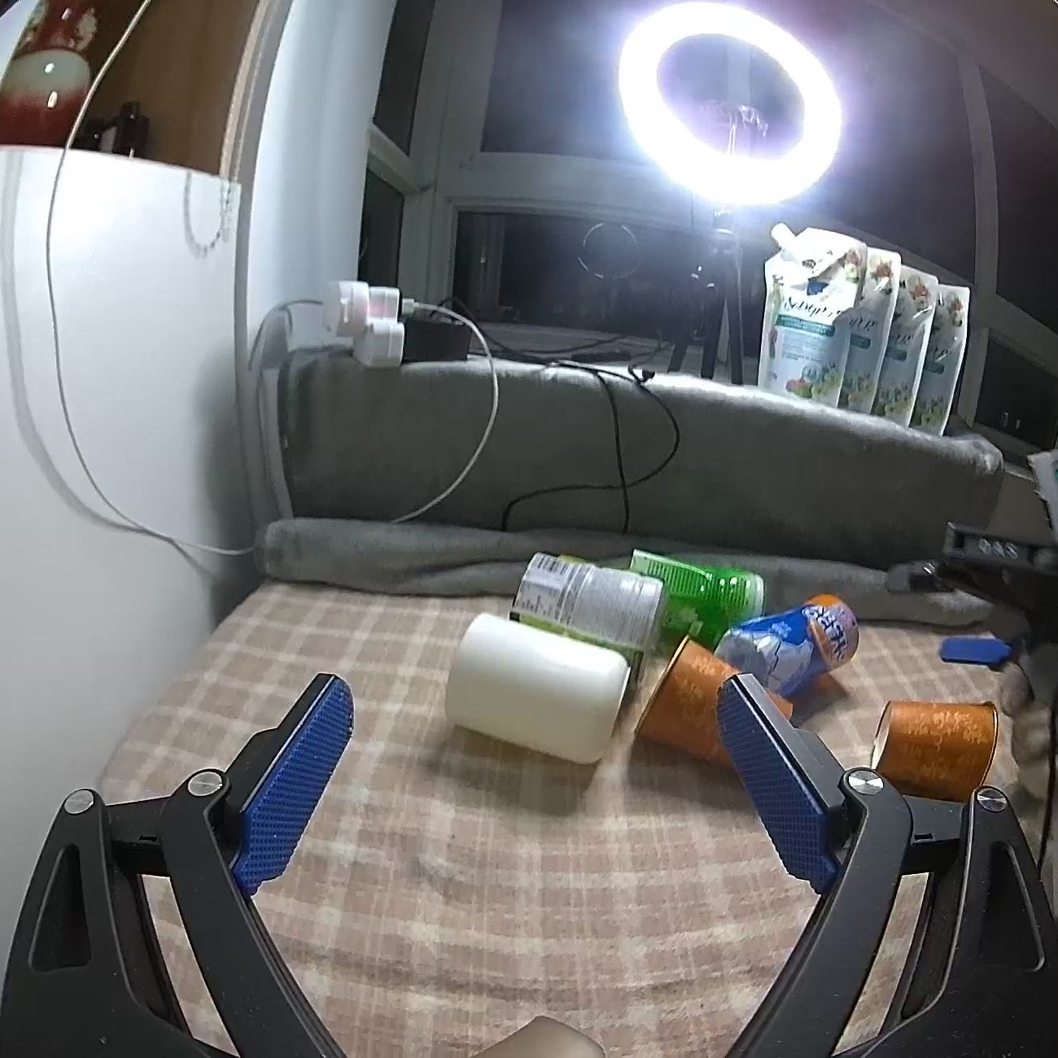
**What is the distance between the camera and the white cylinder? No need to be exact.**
263 millimeters

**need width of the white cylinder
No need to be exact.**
66 millimeters

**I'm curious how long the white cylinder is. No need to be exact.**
94 millimeters

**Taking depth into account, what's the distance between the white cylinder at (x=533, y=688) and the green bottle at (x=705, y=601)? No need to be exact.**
176 millimeters

